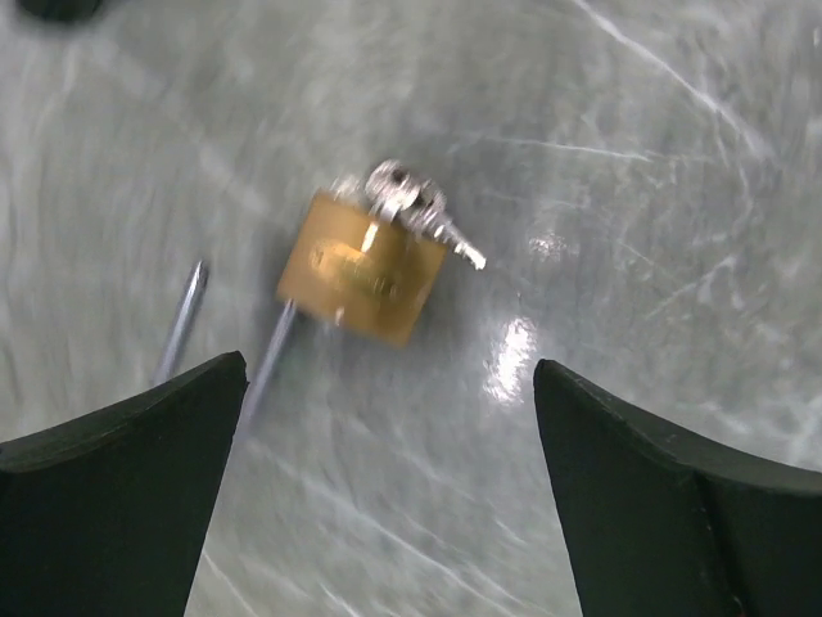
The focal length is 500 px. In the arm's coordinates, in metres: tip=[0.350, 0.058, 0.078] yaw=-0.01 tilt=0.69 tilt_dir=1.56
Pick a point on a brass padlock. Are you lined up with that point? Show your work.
Brass padlock: pixel (361, 273)
Spot straight below the gripper: (395, 329)
Error right in the picture ≈ -0.013 m
Error up in the picture ≈ 0.023 m
Picture right, in the arm's axes = (cos(yaw), sin(yaw)) = (cos(-0.01), sin(-0.01)) = (1.000, -0.010)
Picture up, in the arm's axes = (-sin(yaw), cos(yaw)) = (0.010, 1.000)
Move = error right × picture right + error up × picture up = -0.013 × (1.000, -0.010) + 0.023 × (0.010, 1.000) = (-0.013, 0.023) m
Target = tip + move = (0.350, 0.058) + (-0.013, 0.023) = (0.337, 0.081) m
Distance to move = √((-0.013)² + 0.023²) = 0.026 m
Lined up (within 0.02 m)? 0.026 ≥ 0.02, so no
